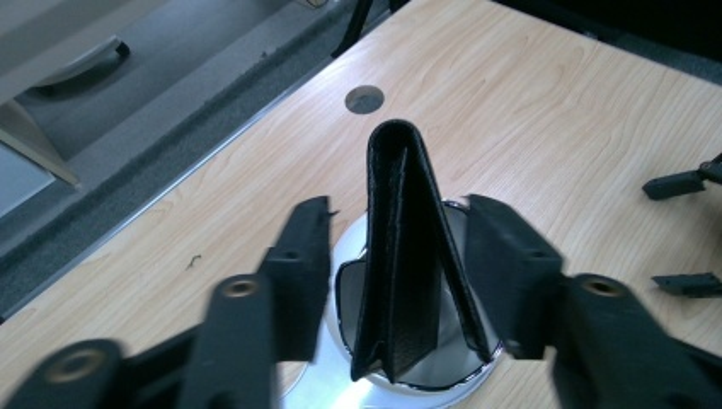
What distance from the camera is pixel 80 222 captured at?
3.784 feet

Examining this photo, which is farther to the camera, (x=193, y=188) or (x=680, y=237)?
(x=193, y=188)

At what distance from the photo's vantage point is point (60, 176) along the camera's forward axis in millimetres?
1160

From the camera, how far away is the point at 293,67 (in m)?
1.361

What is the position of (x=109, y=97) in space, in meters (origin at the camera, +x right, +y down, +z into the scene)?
(-0.953, -0.405, 1.390)

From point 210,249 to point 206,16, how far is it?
5.038 feet

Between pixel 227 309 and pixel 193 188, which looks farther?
pixel 193 188

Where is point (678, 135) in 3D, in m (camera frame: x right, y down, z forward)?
(0.326, -0.071, 0.377)

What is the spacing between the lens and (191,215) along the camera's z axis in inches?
16.02

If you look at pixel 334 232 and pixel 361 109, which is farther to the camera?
pixel 361 109

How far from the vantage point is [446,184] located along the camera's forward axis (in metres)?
0.384

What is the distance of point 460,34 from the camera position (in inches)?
19.31

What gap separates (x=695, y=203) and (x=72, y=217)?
1.479 m

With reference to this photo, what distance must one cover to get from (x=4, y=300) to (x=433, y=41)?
1.356 m

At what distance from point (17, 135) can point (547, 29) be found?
1.383 m

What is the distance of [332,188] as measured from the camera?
40.0 centimetres

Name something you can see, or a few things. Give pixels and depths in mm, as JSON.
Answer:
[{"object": "wallet", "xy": [401, 256], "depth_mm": 113}]

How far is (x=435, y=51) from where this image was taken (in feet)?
1.579
